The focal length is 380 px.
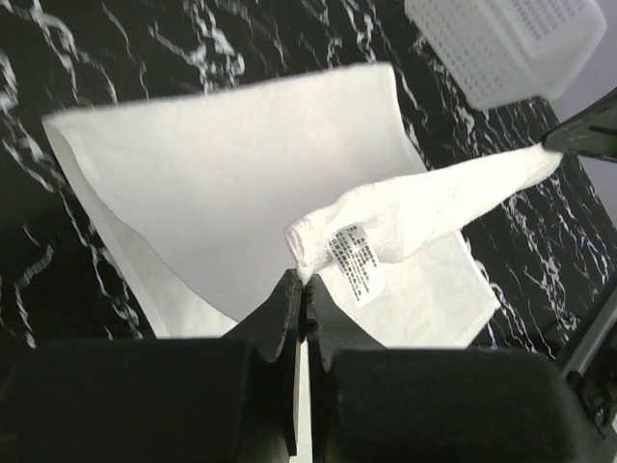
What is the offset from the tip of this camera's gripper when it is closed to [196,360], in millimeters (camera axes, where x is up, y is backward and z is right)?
(8, 116, -8)

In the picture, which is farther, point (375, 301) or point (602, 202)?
point (602, 202)

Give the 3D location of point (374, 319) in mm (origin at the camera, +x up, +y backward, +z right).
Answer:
(-85, -377, 65)

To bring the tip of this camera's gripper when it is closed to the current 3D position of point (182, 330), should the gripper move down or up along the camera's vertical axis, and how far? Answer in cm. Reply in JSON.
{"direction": "down", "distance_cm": 5.5}

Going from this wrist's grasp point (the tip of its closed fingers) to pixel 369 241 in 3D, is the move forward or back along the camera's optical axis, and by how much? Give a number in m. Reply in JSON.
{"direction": "forward", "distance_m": 0.025}

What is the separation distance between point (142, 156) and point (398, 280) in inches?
10.88

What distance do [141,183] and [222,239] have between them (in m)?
0.079

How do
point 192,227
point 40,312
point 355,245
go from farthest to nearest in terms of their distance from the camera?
point 192,227, point 40,312, point 355,245

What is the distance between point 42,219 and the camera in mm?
264

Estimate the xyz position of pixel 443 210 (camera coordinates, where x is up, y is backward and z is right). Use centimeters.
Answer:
(1.5, -22.5, 8.0)

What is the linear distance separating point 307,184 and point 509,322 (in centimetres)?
32.2

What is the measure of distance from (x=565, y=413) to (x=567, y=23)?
0.837 m

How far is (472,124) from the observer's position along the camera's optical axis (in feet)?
1.795

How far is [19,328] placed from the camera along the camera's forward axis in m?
0.243

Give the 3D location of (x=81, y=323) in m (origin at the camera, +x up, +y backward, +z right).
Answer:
(-0.062, -0.260, -0.159)

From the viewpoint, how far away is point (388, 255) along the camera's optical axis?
19.5 centimetres

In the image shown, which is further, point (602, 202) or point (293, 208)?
point (602, 202)

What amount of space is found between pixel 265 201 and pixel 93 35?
20.0cm

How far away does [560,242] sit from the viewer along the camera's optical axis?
23.02 inches

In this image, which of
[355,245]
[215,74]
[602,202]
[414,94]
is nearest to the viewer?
[355,245]

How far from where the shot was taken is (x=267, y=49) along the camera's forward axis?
398 millimetres

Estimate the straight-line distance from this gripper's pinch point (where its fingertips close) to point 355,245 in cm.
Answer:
3.1

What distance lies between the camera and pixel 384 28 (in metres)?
0.503

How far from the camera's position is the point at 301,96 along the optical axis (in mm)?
404

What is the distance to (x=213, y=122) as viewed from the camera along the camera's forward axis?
0.347m

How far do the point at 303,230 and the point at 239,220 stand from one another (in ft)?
0.672

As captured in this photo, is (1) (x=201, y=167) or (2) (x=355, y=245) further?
(1) (x=201, y=167)
